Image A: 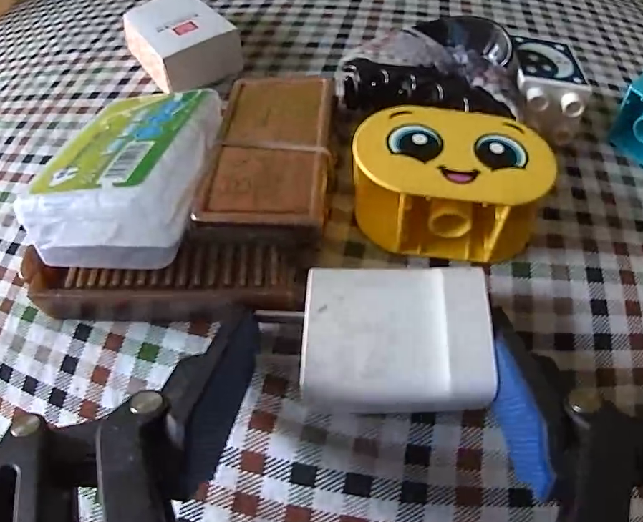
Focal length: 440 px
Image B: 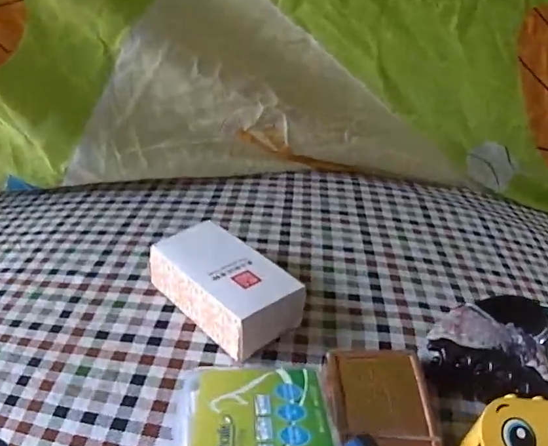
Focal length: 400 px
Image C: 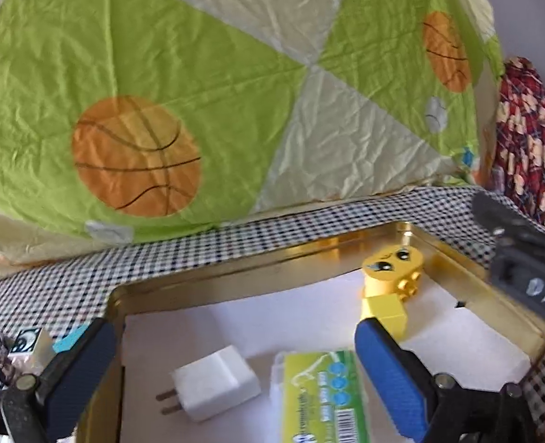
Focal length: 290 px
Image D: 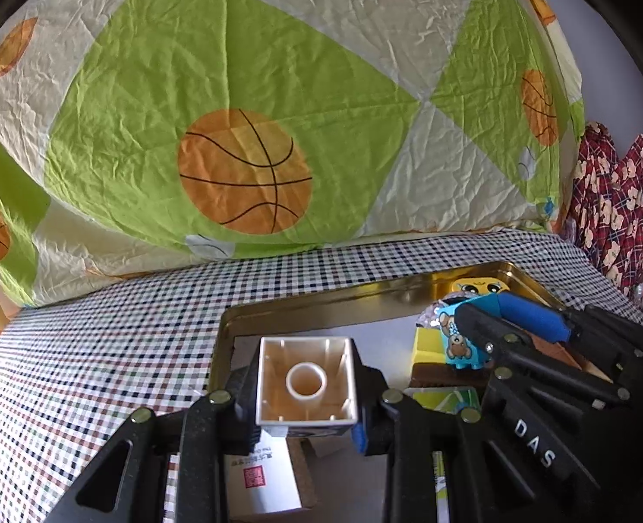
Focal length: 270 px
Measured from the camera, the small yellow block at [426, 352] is 16 centimetres away.
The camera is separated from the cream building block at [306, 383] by 8 centimetres.
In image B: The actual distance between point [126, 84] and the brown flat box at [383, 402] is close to 28 centimetres.
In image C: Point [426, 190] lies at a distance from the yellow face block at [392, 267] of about 30 centimetres.
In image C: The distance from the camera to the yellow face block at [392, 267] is 23 centimetres.
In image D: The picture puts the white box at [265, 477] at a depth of 9 centimetres.
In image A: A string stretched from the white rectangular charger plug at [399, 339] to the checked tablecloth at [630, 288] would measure 9 centimetres.
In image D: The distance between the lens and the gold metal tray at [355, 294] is 21 centimetres.
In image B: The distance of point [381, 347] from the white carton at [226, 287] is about 8 centimetres.
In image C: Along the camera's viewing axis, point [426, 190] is 46 centimetres out.
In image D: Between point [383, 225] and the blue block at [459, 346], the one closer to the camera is the blue block at [459, 346].
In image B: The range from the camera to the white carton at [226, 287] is 18 centimetres.
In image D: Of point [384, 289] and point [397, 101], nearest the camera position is point [384, 289].
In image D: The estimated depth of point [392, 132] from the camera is 30 centimetres.
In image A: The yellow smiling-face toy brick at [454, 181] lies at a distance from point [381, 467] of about 8 centimetres.
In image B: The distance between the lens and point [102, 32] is 26 centimetres.
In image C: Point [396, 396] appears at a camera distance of 7 centimetres.
